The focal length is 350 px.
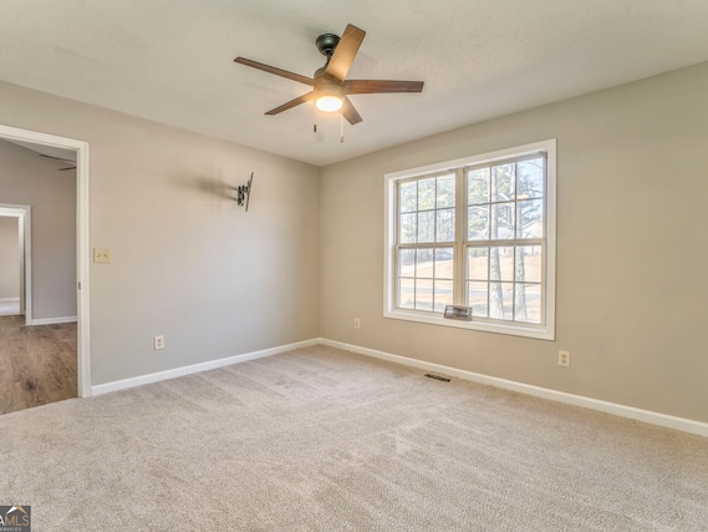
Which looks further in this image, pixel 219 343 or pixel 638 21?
pixel 219 343

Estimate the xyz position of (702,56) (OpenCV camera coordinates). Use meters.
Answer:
(2.23, -1.34, 2.24)

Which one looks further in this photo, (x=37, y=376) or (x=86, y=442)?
(x=37, y=376)

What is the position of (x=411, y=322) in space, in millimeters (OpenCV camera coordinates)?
(633, 621, 3839)

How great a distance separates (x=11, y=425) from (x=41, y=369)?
1620mm

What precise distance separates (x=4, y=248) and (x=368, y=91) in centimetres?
1018

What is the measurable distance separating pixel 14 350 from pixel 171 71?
14.4 feet

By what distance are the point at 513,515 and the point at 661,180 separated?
241 centimetres

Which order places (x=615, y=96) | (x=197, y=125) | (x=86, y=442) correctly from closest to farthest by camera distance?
(x=86, y=442), (x=615, y=96), (x=197, y=125)

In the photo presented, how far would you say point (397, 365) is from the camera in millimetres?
3829

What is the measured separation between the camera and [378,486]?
1773mm

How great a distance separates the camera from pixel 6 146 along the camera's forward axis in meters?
5.74

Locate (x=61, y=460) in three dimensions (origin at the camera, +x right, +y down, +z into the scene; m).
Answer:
(-1.68, 1.11, 1.96)

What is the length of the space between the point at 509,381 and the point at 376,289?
171cm

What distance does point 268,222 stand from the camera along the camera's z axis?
4.21 meters

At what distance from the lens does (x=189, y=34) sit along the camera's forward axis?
2.00 m

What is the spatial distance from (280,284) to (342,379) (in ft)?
5.08

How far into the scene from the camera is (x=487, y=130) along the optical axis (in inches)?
128

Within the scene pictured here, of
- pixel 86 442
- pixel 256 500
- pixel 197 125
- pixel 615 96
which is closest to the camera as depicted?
pixel 256 500

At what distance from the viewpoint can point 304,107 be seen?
9.60 feet

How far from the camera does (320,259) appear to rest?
4815 mm

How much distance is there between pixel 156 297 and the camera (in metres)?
3.29

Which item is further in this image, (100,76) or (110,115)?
(110,115)
